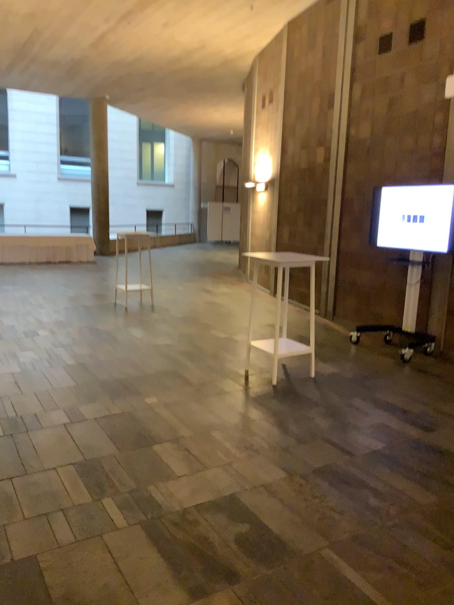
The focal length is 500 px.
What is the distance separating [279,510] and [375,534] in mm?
495

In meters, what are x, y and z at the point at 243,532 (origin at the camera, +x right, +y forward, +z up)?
(0.09, 2.46, -1.16)

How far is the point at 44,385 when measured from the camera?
14.1 feet

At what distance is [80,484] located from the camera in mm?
2818

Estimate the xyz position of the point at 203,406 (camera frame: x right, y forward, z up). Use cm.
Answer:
(-18, 400, -89)

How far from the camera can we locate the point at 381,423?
12.3 ft

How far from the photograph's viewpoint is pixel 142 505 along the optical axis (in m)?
2.64

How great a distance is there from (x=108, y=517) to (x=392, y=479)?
165cm

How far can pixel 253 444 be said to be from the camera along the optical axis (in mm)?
3379

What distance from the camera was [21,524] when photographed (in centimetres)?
247

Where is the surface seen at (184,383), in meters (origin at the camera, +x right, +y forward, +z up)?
(-0.38, 4.49, -0.78)

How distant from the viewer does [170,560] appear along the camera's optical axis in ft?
7.38

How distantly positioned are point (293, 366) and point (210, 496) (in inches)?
88.0

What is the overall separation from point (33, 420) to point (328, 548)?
7.45ft

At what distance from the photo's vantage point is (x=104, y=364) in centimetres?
489

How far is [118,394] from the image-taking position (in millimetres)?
4164

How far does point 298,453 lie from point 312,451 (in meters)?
0.11
